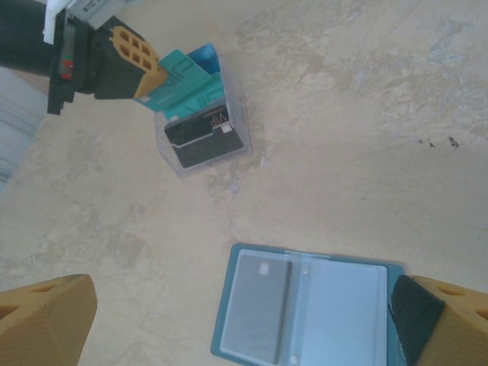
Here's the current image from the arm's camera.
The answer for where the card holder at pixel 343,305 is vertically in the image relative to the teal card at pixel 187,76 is down.
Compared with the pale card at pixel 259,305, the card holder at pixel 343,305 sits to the right in the photo.
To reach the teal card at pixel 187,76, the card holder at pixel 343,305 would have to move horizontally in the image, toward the left.
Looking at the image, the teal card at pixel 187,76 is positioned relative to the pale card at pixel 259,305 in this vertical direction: up.
